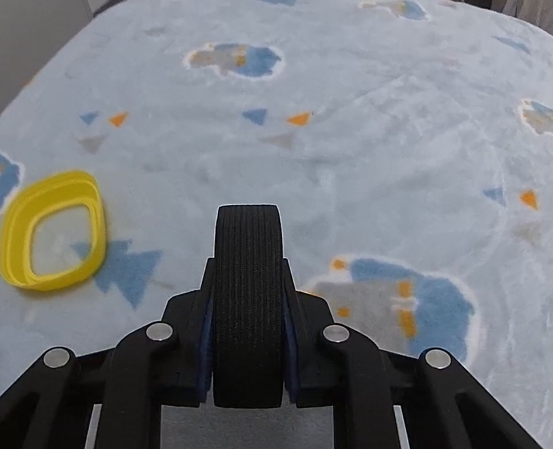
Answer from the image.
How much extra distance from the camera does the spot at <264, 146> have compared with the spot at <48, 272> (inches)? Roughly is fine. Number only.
2
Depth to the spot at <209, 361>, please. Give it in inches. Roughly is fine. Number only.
3
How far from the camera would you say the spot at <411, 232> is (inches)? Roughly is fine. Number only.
7
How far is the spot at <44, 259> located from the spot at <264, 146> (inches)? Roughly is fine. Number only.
6
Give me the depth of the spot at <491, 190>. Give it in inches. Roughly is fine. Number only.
7
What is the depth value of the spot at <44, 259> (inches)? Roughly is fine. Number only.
6
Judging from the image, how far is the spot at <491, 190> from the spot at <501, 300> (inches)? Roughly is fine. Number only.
3
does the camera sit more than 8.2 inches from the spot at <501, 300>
No
